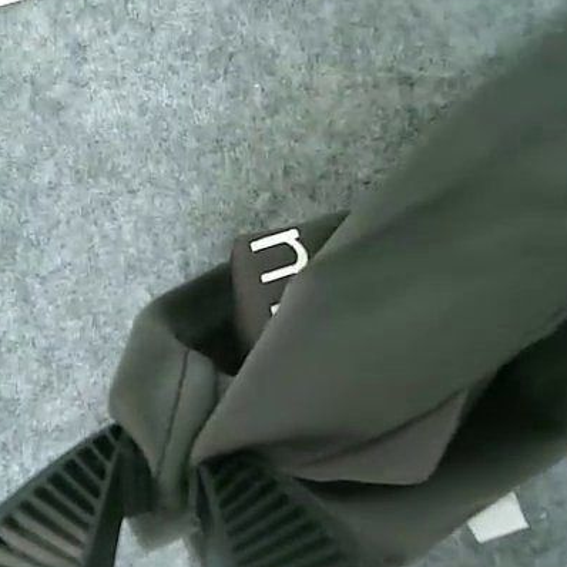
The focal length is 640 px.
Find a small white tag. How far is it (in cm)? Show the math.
Position in the image: (503, 517)
Edge pixels: (471, 530), (520, 510)
Apparent size = √((520 - 471)² + (530 - 510)²) = 53 px
True size ≈ 1.7 cm
Distance from the camera = focal length × true size / apparent size = 640 × 1.7 / 53 = 20.5 cm
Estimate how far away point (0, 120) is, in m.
0.20
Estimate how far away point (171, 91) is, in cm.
20.3
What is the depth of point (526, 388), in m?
0.17
